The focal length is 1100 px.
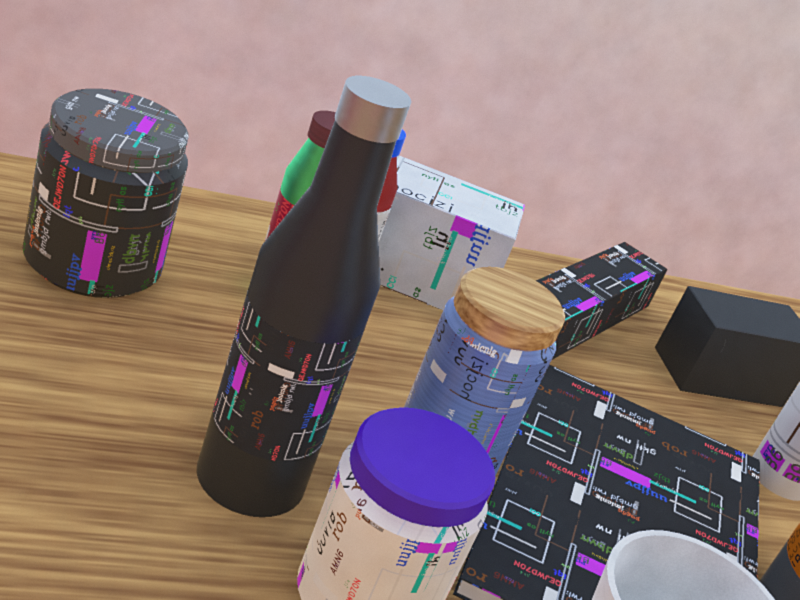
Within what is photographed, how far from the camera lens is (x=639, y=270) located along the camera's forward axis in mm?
874

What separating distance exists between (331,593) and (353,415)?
174 mm

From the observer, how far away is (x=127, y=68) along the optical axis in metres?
1.076

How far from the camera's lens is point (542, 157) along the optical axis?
122.5 cm

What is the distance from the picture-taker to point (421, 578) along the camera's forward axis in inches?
19.41

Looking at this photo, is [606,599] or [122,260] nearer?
[606,599]

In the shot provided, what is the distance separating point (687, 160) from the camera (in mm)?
1265

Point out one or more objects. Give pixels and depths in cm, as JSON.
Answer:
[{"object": "jar", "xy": [489, 355], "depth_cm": 54.5}]

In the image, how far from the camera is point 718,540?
2.162 ft

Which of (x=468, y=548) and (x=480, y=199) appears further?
(x=480, y=199)

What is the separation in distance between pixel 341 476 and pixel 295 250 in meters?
0.104

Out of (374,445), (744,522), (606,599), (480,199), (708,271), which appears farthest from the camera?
(708,271)

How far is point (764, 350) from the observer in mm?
807

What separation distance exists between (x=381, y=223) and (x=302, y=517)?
0.234 meters

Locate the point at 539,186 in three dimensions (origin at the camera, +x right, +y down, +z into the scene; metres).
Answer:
(0.158, -0.128, 1.246)

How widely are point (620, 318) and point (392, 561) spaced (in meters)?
0.434

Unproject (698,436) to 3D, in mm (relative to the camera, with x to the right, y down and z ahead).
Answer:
(203, 93, 748)

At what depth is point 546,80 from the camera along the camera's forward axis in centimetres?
117.1
